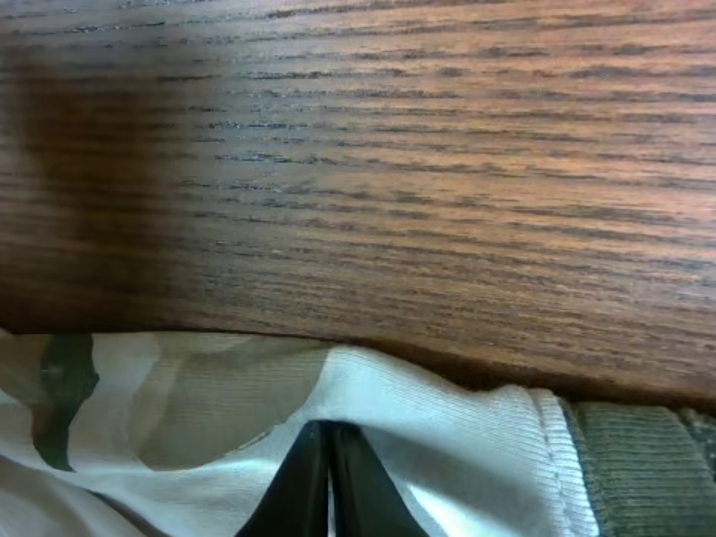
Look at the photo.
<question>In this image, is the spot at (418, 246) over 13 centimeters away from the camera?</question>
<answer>no</answer>
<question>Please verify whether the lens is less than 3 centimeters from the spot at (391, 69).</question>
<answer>no</answer>
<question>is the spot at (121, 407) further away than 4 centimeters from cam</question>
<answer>yes</answer>
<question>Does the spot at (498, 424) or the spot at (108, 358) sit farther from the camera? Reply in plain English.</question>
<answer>The spot at (108, 358) is the more distant one.</answer>
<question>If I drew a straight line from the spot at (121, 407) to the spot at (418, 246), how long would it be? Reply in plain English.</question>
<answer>Roughly 7.1 centimeters in a straight line.</answer>
